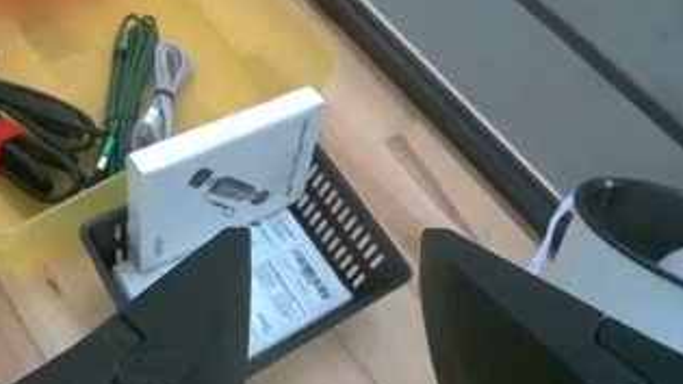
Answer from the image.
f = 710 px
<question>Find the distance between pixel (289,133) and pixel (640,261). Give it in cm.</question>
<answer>It's about 18.9 centimeters.</answer>
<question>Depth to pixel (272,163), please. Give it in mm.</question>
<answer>It's roughly 405 millimeters from the lens.</answer>
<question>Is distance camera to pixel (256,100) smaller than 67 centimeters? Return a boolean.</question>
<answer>true</answer>
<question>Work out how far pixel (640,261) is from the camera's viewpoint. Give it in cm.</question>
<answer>Pixel (640,261) sits about 29.2 centimeters away.</answer>
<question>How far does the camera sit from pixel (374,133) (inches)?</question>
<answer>Pixel (374,133) sits about 21.0 inches away.</answer>
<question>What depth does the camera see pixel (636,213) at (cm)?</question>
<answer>Close to 34.7 centimeters.</answer>
